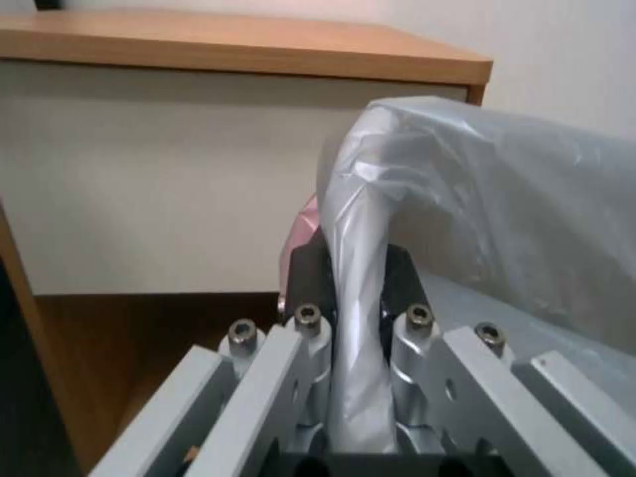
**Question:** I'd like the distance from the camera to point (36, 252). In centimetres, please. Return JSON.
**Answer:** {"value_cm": 26.5}

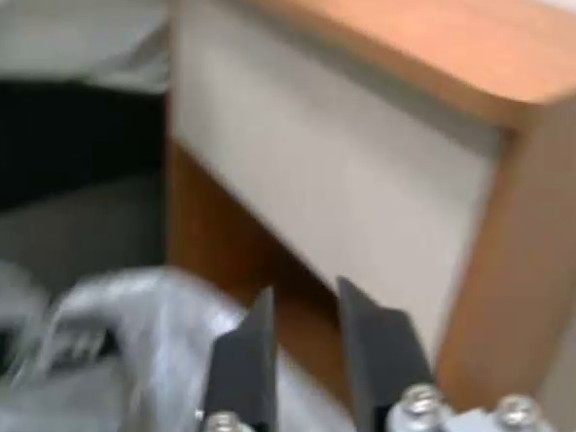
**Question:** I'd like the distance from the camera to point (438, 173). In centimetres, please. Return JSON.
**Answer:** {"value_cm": 30.3}

